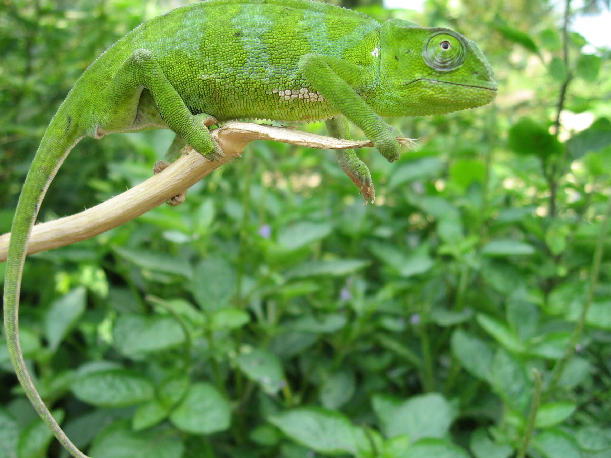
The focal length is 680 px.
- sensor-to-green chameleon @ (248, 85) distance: 8 inches
